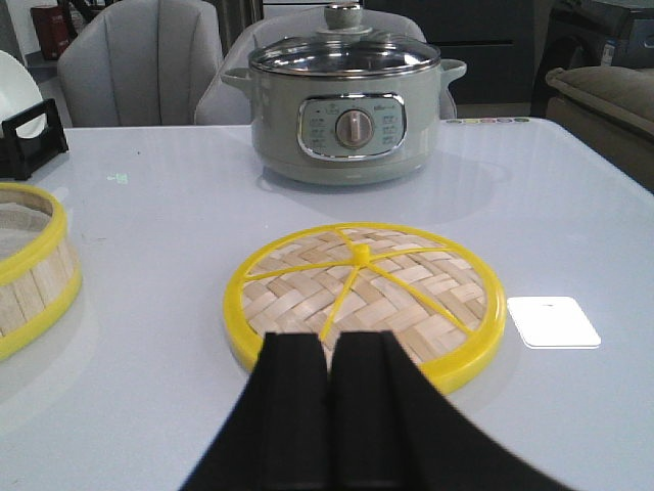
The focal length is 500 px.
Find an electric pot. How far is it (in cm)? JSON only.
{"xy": [343, 97], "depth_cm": 53.7}
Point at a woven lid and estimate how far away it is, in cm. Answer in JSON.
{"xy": [330, 280], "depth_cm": 37.9}
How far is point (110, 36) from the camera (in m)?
1.45
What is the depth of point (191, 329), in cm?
39.4
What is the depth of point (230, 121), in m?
0.94
